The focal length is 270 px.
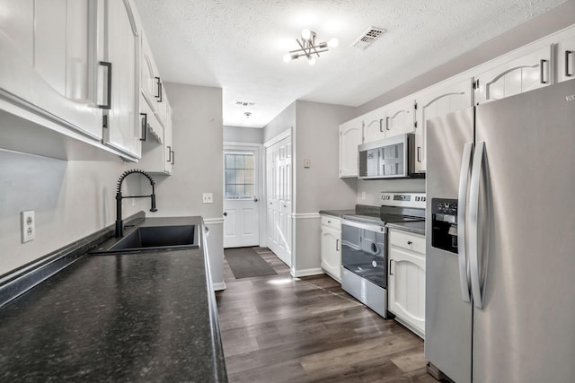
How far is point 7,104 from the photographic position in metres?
0.42

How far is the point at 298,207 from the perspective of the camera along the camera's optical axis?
3.63 metres

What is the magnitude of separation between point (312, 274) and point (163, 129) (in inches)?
101

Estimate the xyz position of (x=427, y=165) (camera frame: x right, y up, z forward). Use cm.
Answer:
(90, 17, 176)

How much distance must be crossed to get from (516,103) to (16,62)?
171 centimetres

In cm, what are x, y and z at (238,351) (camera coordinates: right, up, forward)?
(-36, -117, 200)

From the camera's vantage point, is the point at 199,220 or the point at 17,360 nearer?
the point at 17,360

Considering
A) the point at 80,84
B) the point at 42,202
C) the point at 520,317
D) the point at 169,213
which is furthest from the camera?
the point at 169,213

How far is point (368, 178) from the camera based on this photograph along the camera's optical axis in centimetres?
313

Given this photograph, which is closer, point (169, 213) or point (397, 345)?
point (397, 345)

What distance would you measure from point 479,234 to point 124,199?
2.48 meters

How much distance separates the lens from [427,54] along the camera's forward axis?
7.95 feet

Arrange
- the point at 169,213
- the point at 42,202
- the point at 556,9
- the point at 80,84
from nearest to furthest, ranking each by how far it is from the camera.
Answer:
the point at 80,84 < the point at 42,202 < the point at 556,9 < the point at 169,213

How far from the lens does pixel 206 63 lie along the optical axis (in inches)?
101

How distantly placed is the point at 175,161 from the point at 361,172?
2.14 m

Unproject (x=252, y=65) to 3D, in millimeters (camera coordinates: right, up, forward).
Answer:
(-330, 1210, 2609)

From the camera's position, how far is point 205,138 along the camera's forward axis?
317cm

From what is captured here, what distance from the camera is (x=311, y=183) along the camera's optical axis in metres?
3.68

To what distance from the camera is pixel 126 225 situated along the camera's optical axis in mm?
2068

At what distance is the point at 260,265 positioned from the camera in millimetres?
4199

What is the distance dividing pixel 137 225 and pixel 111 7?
169 centimetres

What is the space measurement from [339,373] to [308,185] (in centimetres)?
229

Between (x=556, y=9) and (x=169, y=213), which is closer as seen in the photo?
(x=556, y=9)
